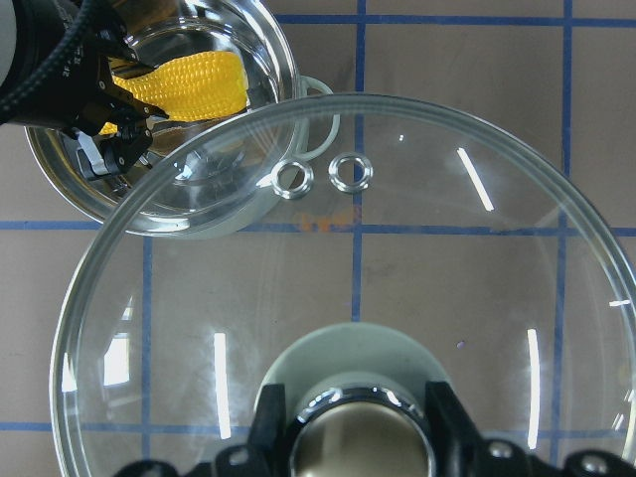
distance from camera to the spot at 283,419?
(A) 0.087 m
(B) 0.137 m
B

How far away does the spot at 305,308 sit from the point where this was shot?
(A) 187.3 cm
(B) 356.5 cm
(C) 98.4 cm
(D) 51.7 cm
D

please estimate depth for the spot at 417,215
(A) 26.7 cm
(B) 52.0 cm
B

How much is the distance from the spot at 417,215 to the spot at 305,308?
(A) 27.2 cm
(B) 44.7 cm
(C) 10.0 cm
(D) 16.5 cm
D

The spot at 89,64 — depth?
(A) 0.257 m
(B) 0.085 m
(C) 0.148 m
A

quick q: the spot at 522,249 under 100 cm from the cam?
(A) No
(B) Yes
B

